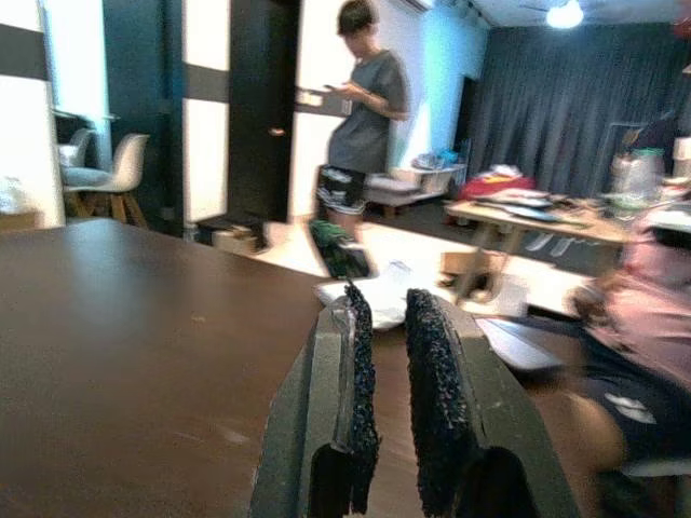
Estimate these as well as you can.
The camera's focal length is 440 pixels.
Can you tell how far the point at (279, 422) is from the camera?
Depth: 7.1 centimeters.
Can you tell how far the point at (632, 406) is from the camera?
Depth: 80.4 centimeters.
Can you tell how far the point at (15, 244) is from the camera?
Depth: 80.6 centimeters.
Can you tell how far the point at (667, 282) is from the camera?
Depth: 86.9 centimeters.
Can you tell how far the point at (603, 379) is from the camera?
Depth: 85.3 centimeters.
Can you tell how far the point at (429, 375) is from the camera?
Depth: 8.0 centimeters.
